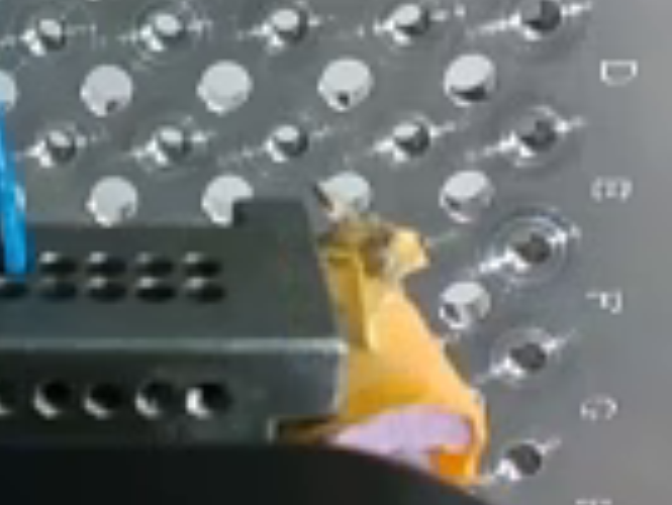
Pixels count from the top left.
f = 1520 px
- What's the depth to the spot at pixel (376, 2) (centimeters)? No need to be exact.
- 27 cm
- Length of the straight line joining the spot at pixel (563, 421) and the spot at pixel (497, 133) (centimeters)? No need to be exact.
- 6 cm
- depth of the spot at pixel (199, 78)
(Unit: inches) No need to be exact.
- 11 in
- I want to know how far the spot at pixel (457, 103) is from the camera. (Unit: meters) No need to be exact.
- 0.28 m
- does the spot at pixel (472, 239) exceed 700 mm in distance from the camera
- no
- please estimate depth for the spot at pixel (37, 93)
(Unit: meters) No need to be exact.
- 0.27 m
